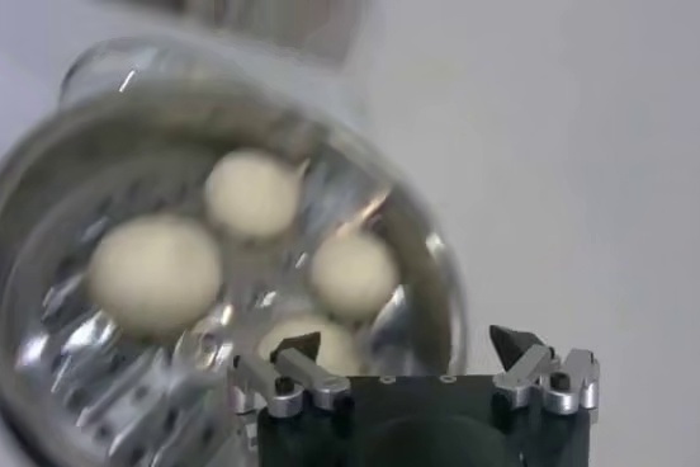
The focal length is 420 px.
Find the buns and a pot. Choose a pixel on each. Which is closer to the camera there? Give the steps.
Buns: pixel (155, 272), depth ≈ 25.3 cm
Pot: pixel (221, 279), depth ≈ 29.8 cm
Depths: 25.3 < 29.8
Closer to the camera: buns
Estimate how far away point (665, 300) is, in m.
0.41
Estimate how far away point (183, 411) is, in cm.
25.0
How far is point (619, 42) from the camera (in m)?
0.47
